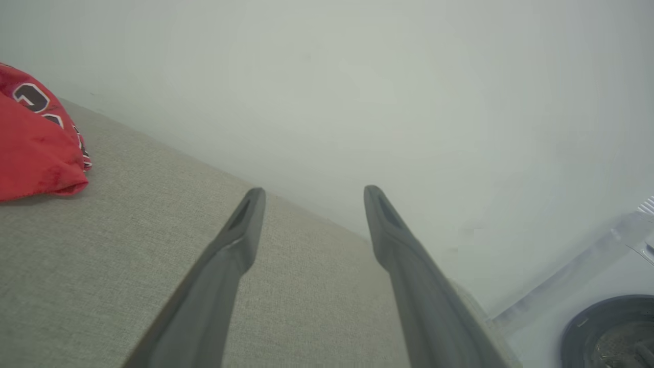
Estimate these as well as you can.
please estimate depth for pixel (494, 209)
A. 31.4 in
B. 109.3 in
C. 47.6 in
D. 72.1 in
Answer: A
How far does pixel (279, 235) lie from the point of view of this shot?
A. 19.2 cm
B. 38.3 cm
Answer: B
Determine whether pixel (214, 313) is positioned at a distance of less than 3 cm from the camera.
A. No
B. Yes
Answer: A
